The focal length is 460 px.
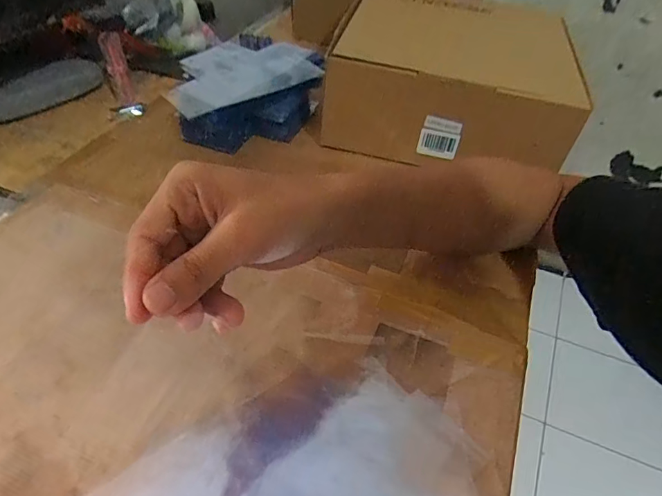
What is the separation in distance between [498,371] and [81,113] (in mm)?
587

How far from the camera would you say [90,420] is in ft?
0.97

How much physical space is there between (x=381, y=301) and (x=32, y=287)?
0.953 feet

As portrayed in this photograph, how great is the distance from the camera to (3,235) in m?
0.42

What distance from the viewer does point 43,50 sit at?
56.3 cm

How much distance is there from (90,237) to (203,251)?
0.25m

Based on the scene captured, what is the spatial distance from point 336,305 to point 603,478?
136.7 cm

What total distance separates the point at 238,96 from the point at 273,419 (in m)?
0.34

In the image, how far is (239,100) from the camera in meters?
0.49

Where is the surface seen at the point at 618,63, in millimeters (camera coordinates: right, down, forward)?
(791, -509, 1261)

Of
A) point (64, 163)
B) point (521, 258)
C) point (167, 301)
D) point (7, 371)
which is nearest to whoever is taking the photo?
point (167, 301)

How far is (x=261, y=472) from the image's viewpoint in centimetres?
27.3

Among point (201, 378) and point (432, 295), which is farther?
point (432, 295)

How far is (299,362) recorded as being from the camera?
33.0 centimetres

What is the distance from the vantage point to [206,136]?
1.697ft

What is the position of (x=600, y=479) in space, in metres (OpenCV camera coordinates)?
(0.775, 0.664, 1.315)

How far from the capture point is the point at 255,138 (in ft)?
1.76

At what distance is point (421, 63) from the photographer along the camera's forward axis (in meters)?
0.80

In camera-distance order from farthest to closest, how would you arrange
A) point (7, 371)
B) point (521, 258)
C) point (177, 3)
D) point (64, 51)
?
point (177, 3)
point (64, 51)
point (521, 258)
point (7, 371)

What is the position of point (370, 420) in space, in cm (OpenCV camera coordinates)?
(2.6, 11.3, 30.0)

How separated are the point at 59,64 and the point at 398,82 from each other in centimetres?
44.1

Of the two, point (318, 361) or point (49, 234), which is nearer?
point (318, 361)
